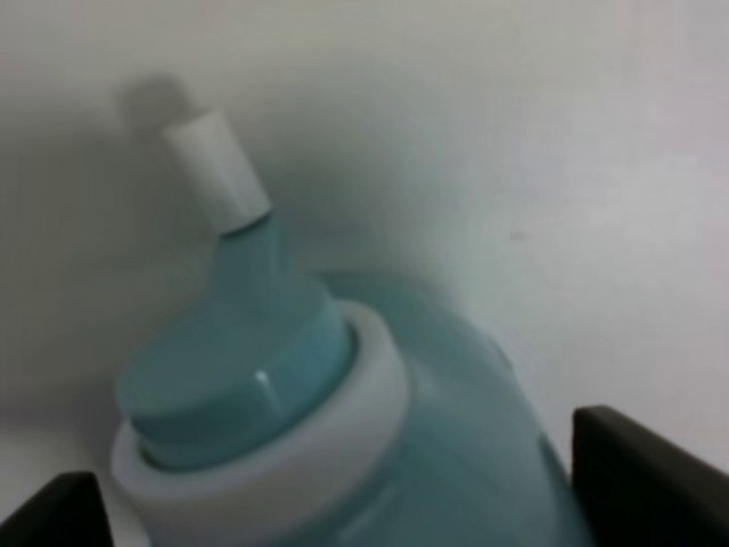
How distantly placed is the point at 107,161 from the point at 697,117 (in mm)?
104

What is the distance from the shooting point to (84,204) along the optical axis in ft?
0.400

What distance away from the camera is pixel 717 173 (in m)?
0.130

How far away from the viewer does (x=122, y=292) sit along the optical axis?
0.129 metres

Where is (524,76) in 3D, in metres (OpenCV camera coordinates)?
(0.027, -0.033, 0.118)

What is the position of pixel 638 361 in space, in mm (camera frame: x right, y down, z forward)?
(57, 19, 144)

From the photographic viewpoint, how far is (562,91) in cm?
12.0

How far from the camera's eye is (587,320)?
0.140 meters

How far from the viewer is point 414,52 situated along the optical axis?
0.116 meters

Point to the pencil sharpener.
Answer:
[342,422]

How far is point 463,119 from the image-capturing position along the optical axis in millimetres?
122

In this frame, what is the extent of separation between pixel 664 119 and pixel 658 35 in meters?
0.015

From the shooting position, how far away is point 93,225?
12.3 centimetres

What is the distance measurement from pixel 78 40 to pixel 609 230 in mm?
99

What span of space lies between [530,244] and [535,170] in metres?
0.014
